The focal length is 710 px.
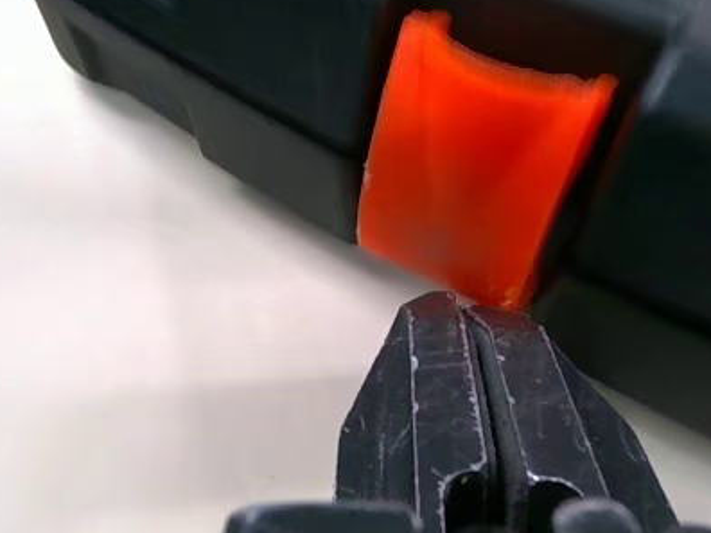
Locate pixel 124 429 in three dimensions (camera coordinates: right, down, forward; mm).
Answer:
(-36, 25, 112)

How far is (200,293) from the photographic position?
130mm

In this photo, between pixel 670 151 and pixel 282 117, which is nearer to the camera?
pixel 670 151

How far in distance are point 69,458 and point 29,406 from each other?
0.012 m

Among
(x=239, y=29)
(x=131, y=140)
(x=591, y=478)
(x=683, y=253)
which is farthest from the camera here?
(x=131, y=140)

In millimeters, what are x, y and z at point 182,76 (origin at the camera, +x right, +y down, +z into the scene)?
(-29, -33, 126)

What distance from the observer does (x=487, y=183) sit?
3.46 inches

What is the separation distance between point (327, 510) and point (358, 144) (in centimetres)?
6.4

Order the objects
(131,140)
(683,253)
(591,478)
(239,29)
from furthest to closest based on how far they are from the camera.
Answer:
(131,140), (239,29), (683,253), (591,478)

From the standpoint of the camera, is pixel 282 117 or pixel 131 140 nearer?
pixel 282 117

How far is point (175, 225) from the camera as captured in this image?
5.52 inches

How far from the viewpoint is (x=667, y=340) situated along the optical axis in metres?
0.094

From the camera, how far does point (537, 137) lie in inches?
3.20

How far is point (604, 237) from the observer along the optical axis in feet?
0.288

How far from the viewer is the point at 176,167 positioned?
150 millimetres

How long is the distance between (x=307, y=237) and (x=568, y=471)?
0.087 m

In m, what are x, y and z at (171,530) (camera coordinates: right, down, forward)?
(-0.026, 0.038, 0.103)

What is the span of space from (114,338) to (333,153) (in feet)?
0.161

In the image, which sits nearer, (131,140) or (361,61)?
(361,61)

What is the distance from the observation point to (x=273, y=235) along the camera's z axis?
0.139 metres

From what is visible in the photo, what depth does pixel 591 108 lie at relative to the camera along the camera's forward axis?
7.8cm

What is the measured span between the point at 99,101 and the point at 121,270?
50 mm
